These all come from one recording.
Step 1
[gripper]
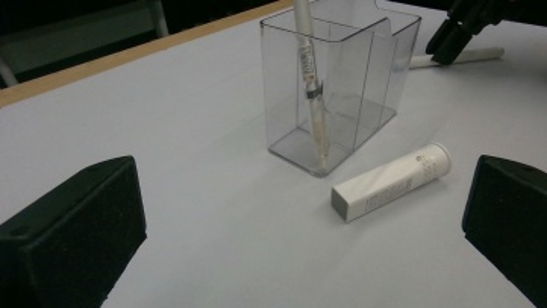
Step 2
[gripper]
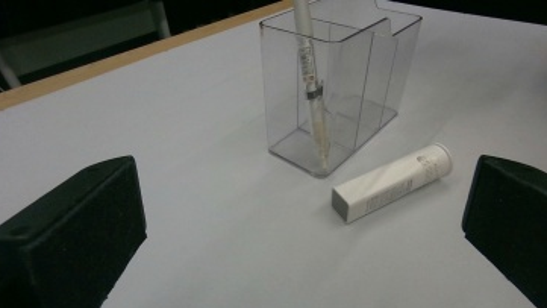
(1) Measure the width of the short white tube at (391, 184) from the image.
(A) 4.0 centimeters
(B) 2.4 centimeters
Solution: (B) 2.4 centimeters
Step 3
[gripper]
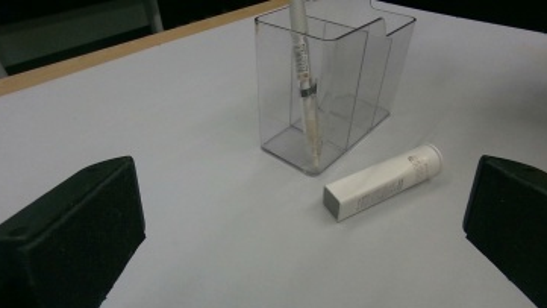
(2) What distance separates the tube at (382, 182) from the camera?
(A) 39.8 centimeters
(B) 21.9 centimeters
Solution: (B) 21.9 centimeters
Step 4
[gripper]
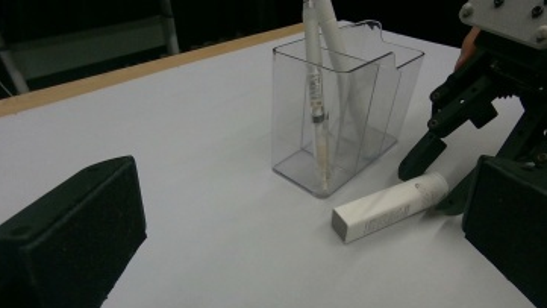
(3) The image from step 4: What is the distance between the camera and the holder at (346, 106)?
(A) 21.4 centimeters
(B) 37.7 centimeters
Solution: (A) 21.4 centimeters
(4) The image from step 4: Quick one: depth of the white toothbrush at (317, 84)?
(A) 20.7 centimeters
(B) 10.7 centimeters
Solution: (A) 20.7 centimeters
